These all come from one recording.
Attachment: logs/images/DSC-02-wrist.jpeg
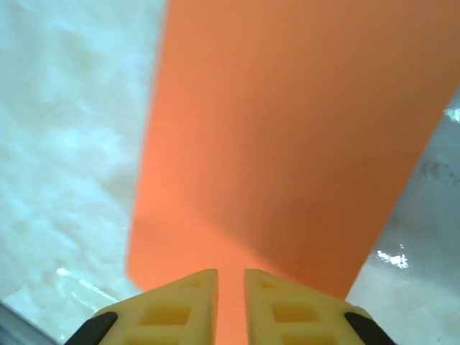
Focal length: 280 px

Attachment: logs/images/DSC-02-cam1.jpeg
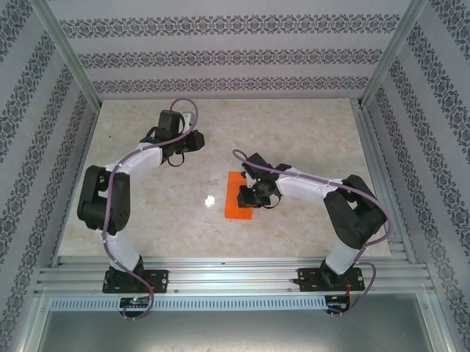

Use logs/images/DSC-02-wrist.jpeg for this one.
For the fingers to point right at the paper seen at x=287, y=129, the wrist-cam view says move up.
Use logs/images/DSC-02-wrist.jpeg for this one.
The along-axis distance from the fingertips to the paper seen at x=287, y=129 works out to 2.6 centimetres.
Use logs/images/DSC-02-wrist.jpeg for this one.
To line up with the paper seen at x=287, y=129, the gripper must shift right.
